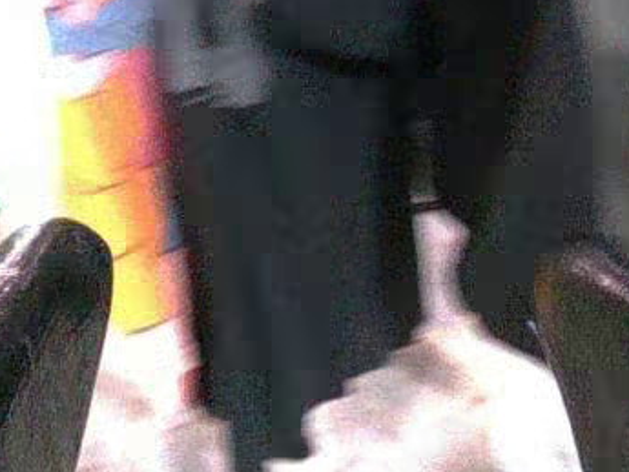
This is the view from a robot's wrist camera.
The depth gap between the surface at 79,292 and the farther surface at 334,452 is 86.7 centimetres.
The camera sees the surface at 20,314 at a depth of 7.1 centimetres.
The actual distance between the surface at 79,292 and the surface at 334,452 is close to 90.9 centimetres.
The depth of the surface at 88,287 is 8.7 centimetres.
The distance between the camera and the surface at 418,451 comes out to 95.0 centimetres.
